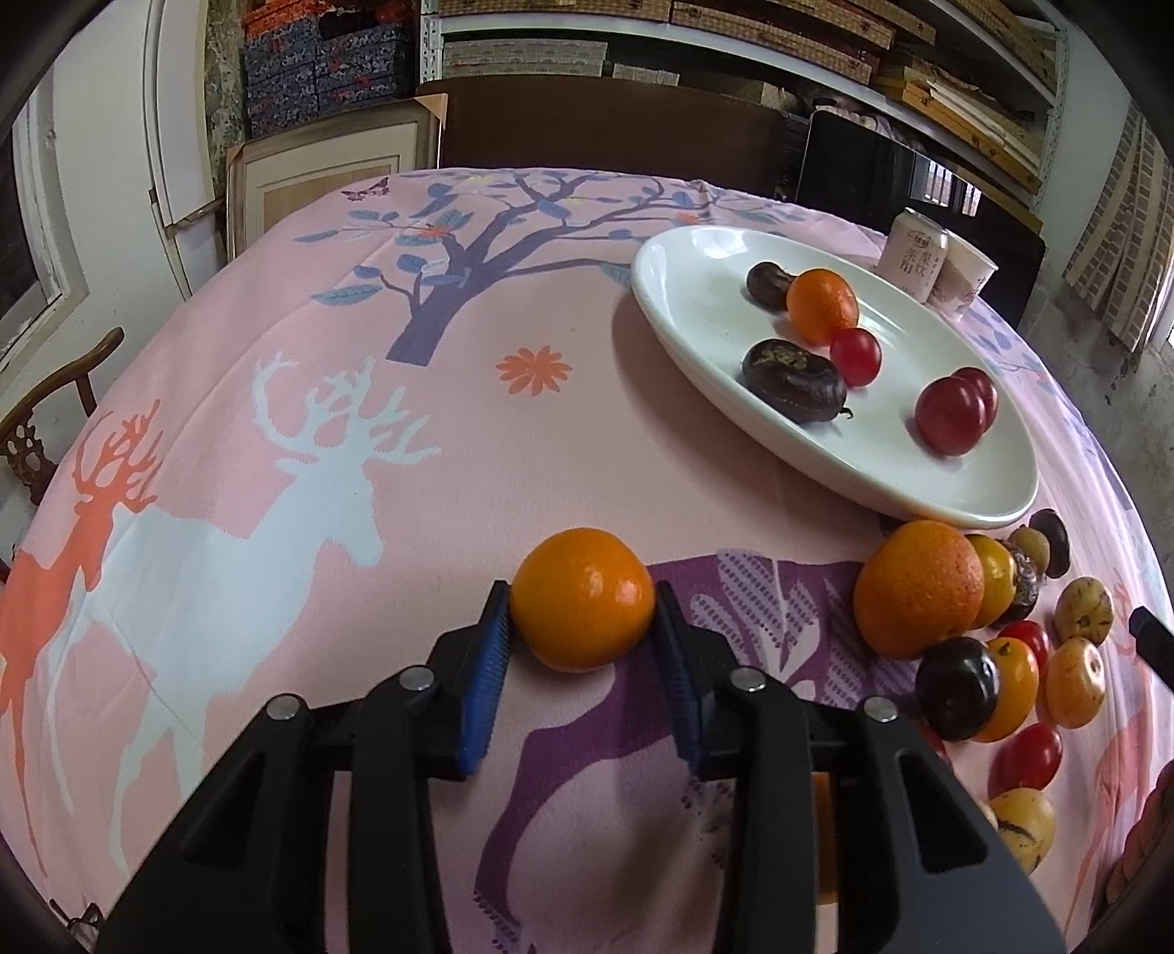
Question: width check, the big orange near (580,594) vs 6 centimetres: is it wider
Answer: No

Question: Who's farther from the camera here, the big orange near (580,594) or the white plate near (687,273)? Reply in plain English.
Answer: Between the big orange near (580,594) and the white plate near (687,273), the one lying at greater depth is the white plate.

